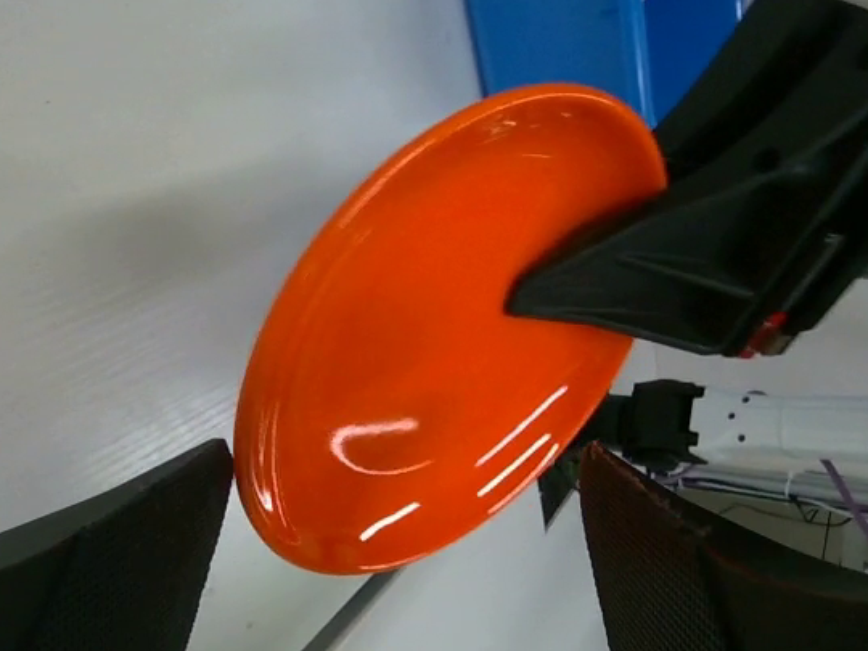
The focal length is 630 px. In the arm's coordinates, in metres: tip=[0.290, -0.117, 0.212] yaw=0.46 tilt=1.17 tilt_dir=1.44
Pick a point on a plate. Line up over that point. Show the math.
Plate: pixel (402, 407)
Spot straight below the gripper: (321, 444)
Gap right in the picture ≈ 0.029 m
Gap up in the picture ≈ 0.009 m
Picture right, in the arm's axes = (cos(yaw), sin(yaw)) = (cos(0.46), sin(0.46)) = (0.896, 0.444)
Picture up, in the arm's axes = (-sin(yaw), cos(yaw)) = (-0.444, 0.896)
Move = gap right · picture right + gap up · picture up = 0.029 · (0.896, 0.444) + 0.009 · (-0.444, 0.896) = (0.022, 0.021) m
Target = tip + move = (0.290, -0.117) + (0.022, 0.021) = (0.312, -0.096) m
Length of the move = √(0.022² + 0.021²) = 0.030 m
Lined up before moving (within 0.02 m)? 0.030 ≥ 0.02, so no
